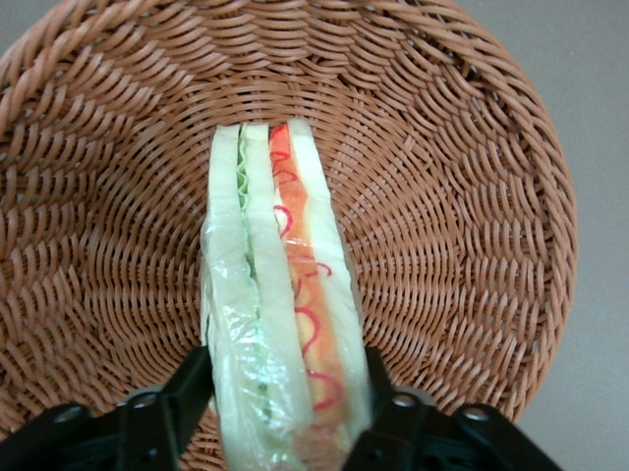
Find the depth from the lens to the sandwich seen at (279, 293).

13.0 cm

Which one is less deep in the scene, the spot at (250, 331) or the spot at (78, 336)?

the spot at (250, 331)

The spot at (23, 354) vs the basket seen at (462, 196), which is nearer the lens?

the spot at (23, 354)

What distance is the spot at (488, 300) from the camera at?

22.2 cm

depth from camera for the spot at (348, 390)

11.8 cm

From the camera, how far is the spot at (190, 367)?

13.6 cm

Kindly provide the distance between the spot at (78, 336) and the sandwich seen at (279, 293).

14.3 cm

